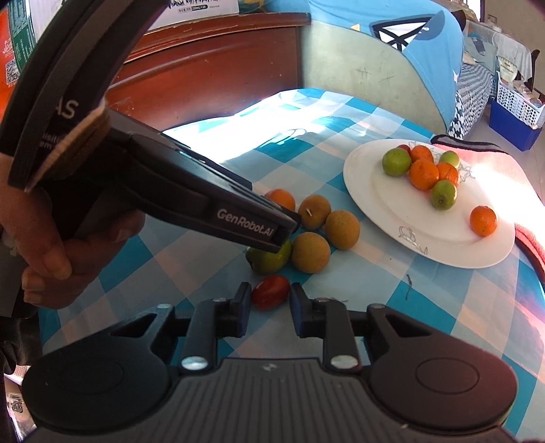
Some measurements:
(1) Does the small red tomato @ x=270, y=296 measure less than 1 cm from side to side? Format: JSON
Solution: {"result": false}
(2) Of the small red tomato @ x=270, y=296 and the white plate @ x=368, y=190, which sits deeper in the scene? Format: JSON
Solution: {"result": "white plate"}
